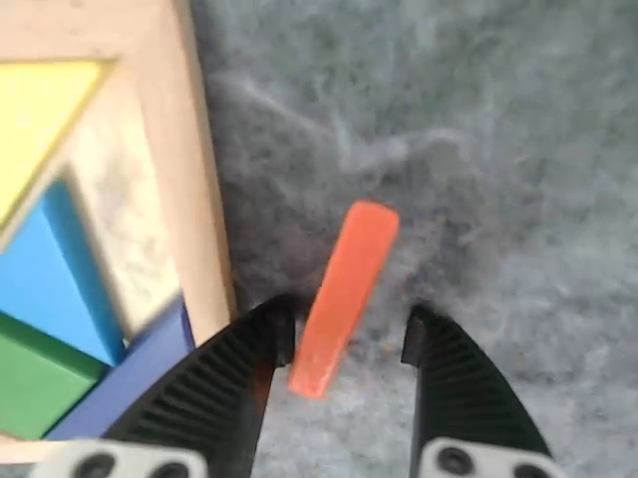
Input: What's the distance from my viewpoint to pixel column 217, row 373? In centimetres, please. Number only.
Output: 9.3
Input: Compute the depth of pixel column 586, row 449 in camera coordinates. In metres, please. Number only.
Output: 0.157
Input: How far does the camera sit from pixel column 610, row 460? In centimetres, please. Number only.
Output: 16.1
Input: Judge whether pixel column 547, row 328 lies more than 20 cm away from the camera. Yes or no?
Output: no
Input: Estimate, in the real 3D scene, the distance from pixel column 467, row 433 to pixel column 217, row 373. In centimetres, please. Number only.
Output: 5.0
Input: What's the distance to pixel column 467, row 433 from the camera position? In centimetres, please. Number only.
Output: 8.1
